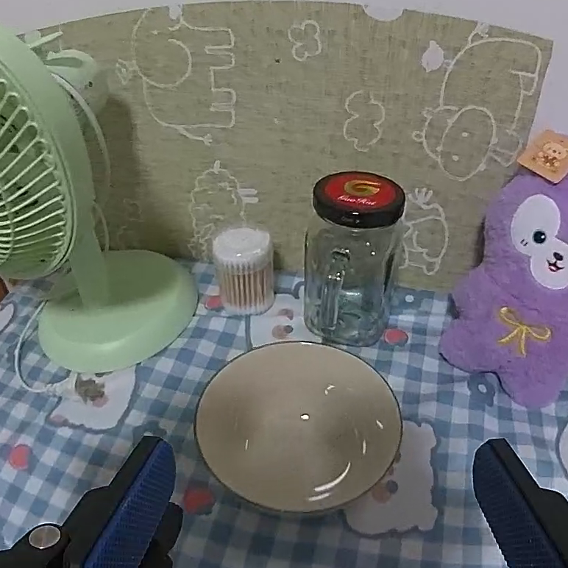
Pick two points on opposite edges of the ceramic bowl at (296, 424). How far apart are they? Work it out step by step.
True span: about 12.6 cm
Edge pixels: (195, 427), (401, 427)
Span in the image = 401 - 195 = 206 px
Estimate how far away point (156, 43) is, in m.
0.34
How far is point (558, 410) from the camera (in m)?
0.36
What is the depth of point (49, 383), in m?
0.36
